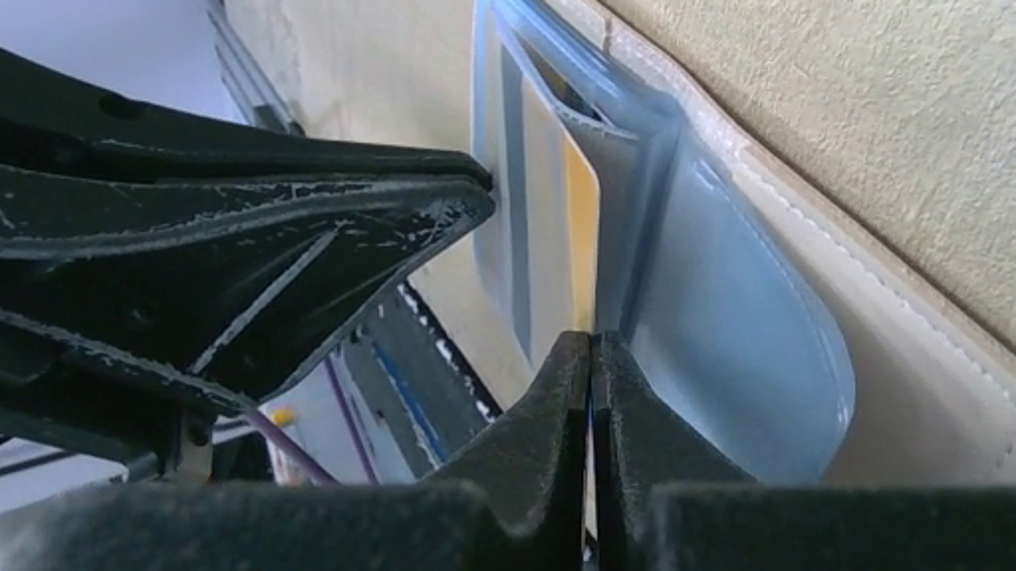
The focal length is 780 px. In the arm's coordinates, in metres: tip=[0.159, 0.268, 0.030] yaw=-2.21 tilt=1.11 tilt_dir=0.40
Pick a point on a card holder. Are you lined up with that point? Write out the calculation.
Card holder: pixel (735, 342)
Going straight down, the gripper lands at: (658, 325)
Gap right in the picture ≈ 0.023 m
Gap up in the picture ≈ 0.007 m, after correcting for the viewing angle (in raw pixels, the point is below the landing spot)
Picture right, in the arm's axes = (cos(yaw), sin(yaw)) = (cos(-2.21), sin(-2.21)) = (-0.597, -0.803)
Picture up, in the arm's axes = (-sin(yaw), cos(yaw)) = (0.803, -0.597)
Move = gap right × picture right + gap up × picture up = 0.023 × (-0.597, -0.803) + 0.007 × (0.803, -0.597) = (-0.008, -0.023) m
Target = tip + move = (0.159, 0.268) + (-0.008, -0.023) = (0.151, 0.245) m
Distance to move = √((-0.008)² + (-0.023)²) = 0.024 m
Lined up (within 0.02 m)? 0.024 ≥ 0.02, so no
